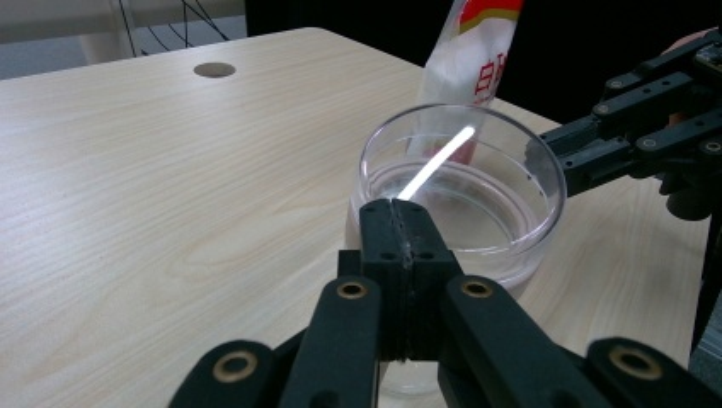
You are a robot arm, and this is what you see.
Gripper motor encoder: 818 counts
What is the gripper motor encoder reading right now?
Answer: The gripper motor encoder reads 818 counts.
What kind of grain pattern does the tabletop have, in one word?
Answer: Wood
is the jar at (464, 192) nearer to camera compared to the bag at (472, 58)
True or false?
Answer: True
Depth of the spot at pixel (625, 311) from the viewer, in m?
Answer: 0.245 metres
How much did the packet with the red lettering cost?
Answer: I can't tell from the photo.
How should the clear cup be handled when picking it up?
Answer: Grip it gently and keep it upright so that it doesn't crack or spill anything.
